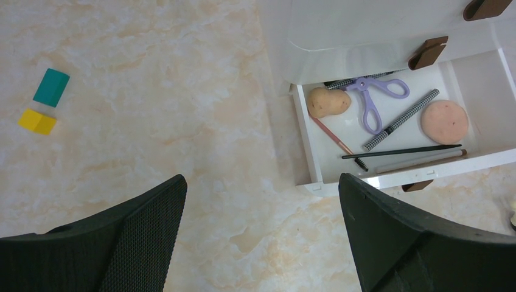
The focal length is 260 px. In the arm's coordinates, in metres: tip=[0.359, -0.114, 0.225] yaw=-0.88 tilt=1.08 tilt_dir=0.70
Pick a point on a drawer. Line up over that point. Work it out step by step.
Drawer: pixel (471, 79)
Going straight down, the gripper lands at: (263, 193)
Gap right in the image ≈ 0.270 m
Gap up in the image ≈ 0.146 m
Image right, in the arm's axes = (cos(yaw), sin(yaw)) = (cos(-0.88), sin(-0.88)) = (0.637, -0.771)
Image up, in the arm's axes = (-sin(yaw), cos(yaw)) = (0.771, 0.637)
Move = gap right × image right + gap up × image up = 0.270 × (0.637, -0.771) + 0.146 × (0.771, 0.637) = (0.285, -0.115) m
Target = tip + move = (0.359, -0.114) + (0.285, -0.115) = (0.644, -0.229) m
Length of the move = √(0.285² + (-0.115)²) = 0.307 m
Lined up to begin with (within 0.02 m)? 0.307 ≥ 0.02, so no
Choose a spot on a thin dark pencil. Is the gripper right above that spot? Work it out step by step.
Thin dark pencil: pixel (423, 149)
Going straight down, the gripper lands at: (263, 193)
Gap right in the image ≈ 0.212 m
Gap up in the image ≈ 0.058 m
Image right, in the arm's axes = (cos(yaw), sin(yaw)) = (cos(-0.88), sin(-0.88)) = (0.637, -0.771)
Image up, in the arm's axes = (-sin(yaw), cos(yaw)) = (0.771, 0.637)
Move = gap right × image right + gap up × image up = 0.212 × (0.637, -0.771) + 0.058 × (0.771, 0.637) = (0.180, -0.127) m
Target = tip + move = (0.359, -0.114) + (0.180, -0.127) = (0.539, -0.241) m
Length of the move = √(0.180² + (-0.127)²) = 0.220 m
Lined up (within 0.02 m)? 0.220 ≥ 0.02, so no
